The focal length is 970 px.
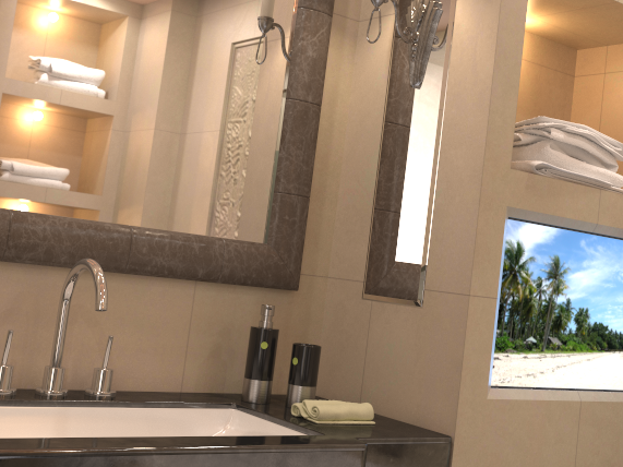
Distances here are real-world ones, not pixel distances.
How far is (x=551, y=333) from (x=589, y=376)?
17 centimetres

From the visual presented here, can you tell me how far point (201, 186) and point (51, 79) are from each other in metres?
0.39

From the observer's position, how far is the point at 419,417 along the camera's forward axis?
2038mm

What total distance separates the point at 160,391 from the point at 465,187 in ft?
2.57

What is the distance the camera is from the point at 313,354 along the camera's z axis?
2088 mm

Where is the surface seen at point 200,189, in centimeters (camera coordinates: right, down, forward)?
(-24, -10, 213)

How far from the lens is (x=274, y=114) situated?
2.23m

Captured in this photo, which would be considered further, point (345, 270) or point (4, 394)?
point (345, 270)

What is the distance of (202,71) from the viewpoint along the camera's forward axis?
83.7 inches

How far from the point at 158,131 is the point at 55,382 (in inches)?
21.8

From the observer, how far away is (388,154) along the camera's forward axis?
7.27ft

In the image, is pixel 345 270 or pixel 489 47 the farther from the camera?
pixel 345 270

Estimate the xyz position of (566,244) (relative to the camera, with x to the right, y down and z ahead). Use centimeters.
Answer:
(57, 3, 215)

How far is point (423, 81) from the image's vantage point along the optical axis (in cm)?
215

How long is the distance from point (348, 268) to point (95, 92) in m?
0.72

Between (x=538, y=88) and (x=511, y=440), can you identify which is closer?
(x=511, y=440)

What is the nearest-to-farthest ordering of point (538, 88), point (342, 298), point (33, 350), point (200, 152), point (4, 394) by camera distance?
point (4, 394) → point (33, 350) → point (200, 152) → point (342, 298) → point (538, 88)

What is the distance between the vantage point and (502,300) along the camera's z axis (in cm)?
204

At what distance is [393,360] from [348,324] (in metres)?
0.19

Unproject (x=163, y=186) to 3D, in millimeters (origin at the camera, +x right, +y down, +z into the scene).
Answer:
(-315, -102, 2085)

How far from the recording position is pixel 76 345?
79.3 inches

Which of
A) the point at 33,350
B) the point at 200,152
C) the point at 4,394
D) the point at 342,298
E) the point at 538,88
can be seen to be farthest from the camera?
the point at 538,88

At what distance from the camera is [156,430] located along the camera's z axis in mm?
1968
